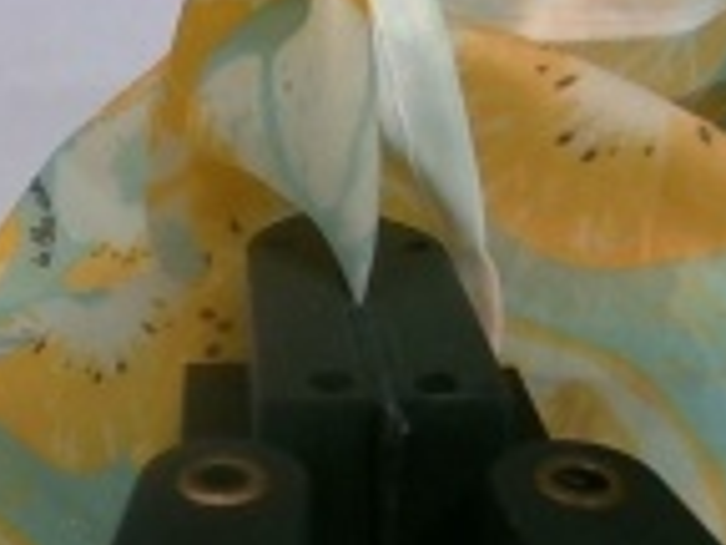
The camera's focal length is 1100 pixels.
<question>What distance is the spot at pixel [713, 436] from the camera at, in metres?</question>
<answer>0.092 m</answer>
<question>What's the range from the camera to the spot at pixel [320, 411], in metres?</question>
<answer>0.080 m</answer>
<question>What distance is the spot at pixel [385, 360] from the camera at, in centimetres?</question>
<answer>8.5 cm</answer>
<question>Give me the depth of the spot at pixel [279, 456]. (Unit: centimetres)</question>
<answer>7.4 cm</answer>
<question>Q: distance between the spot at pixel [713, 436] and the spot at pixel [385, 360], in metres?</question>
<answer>0.028 m</answer>
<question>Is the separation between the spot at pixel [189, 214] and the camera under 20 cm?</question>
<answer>yes</answer>
